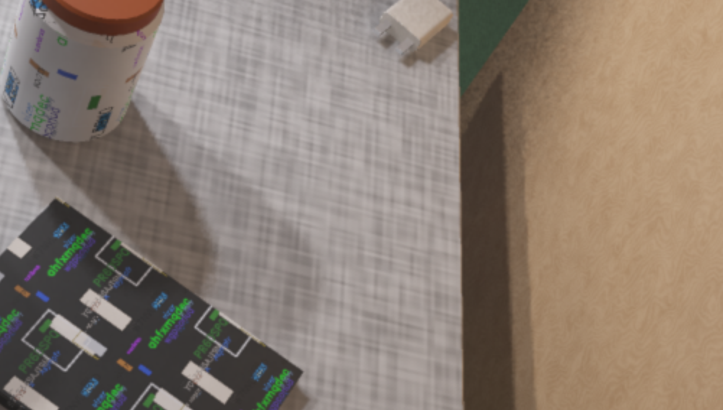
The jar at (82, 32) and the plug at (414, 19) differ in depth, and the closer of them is the jar.
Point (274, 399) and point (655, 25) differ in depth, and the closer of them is point (274, 399).
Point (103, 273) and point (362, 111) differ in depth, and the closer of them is point (103, 273).
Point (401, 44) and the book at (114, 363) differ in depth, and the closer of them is the book at (114, 363).
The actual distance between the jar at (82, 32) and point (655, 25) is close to 0.395 m.
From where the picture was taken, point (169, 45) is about 0.943 m away.
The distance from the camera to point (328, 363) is 0.849 m.
